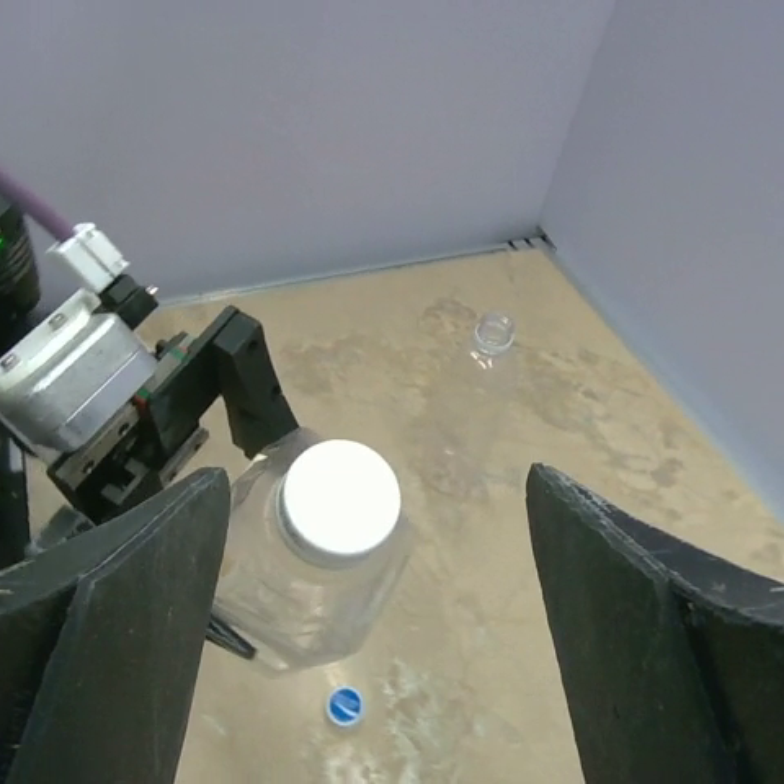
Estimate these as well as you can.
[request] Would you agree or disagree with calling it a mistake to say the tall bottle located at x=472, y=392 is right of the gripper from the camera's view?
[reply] Disagree.
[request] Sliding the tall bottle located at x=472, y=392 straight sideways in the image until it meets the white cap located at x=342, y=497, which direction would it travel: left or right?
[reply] Left.
